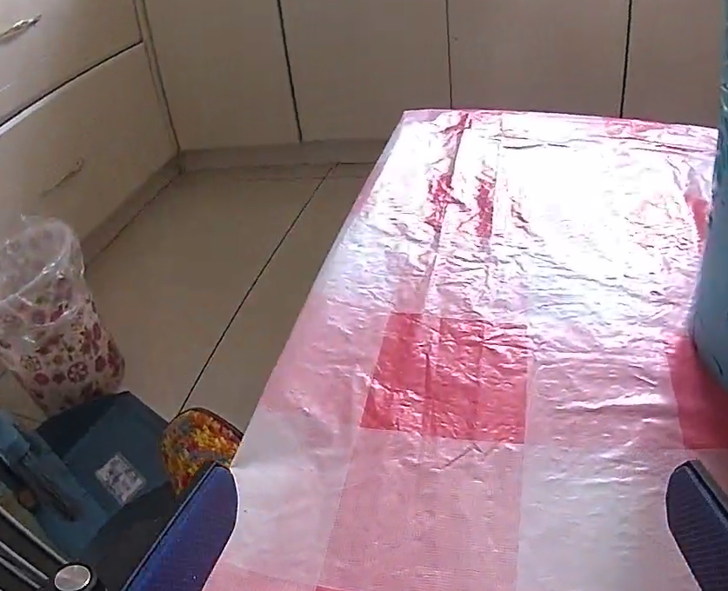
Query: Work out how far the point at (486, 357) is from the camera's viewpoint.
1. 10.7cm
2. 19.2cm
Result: 2. 19.2cm
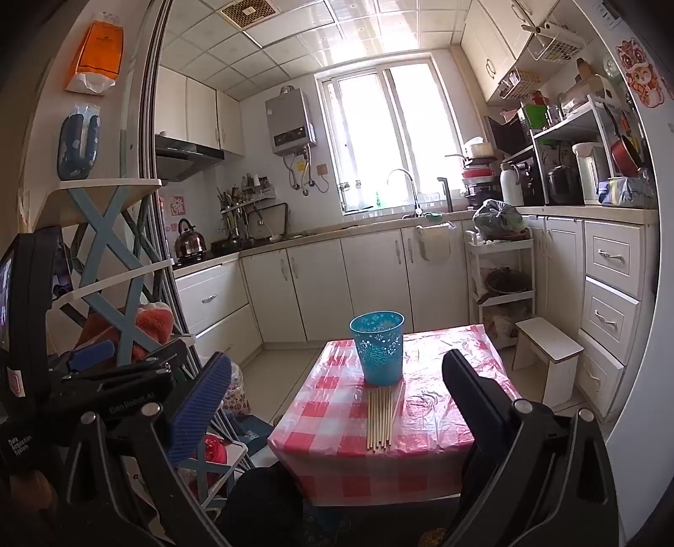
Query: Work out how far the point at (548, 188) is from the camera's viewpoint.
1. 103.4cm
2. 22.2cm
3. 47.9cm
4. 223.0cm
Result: 1. 103.4cm
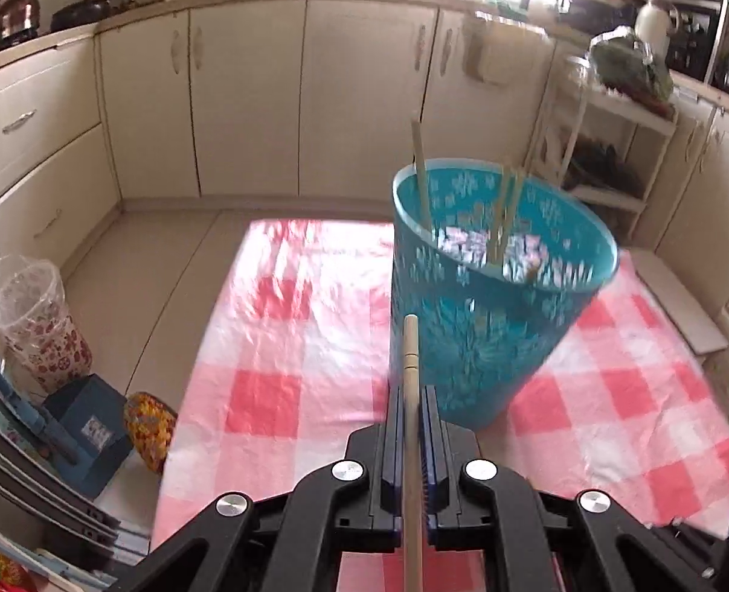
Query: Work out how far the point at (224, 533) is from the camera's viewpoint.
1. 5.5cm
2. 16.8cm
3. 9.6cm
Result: 1. 5.5cm
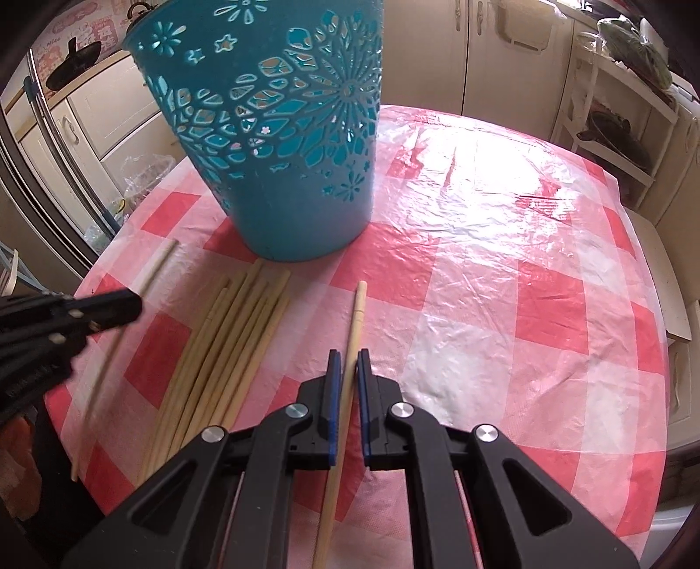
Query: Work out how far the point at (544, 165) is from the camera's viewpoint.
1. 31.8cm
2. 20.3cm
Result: 2. 20.3cm
